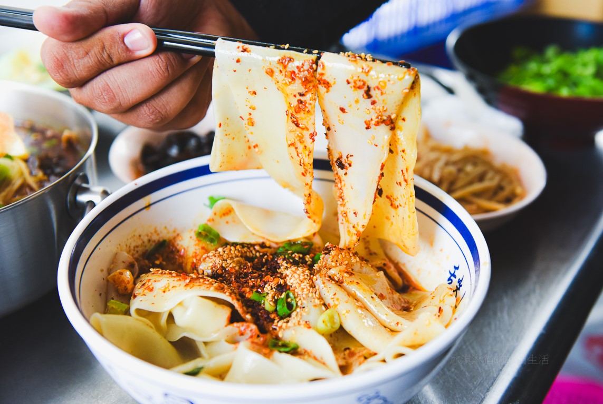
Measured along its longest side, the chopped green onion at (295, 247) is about 0.017 metres.
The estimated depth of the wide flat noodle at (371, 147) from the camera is 0.299 metres.
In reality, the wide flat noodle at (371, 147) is 0.036 metres wide.
